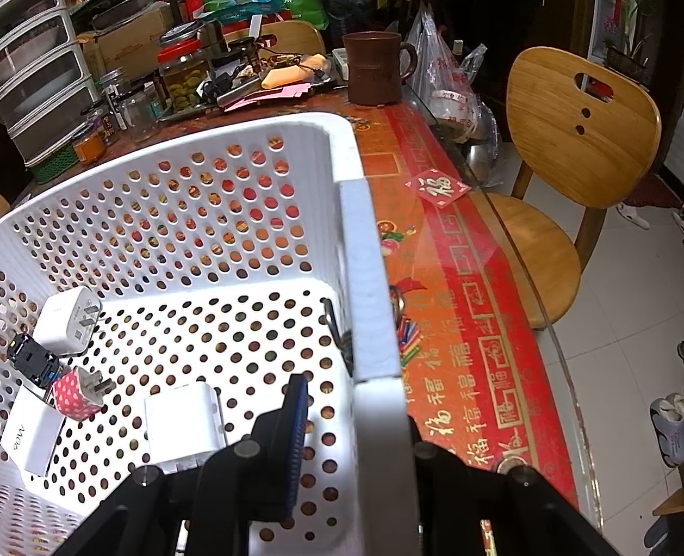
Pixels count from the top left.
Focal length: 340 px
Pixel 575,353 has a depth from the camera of 0.969 m.
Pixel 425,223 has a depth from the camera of 0.287 m.
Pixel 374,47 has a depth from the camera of 0.404 m.
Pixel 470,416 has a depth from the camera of 0.178 m.
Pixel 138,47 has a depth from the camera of 0.701 m.
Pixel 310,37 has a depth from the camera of 0.801 m.
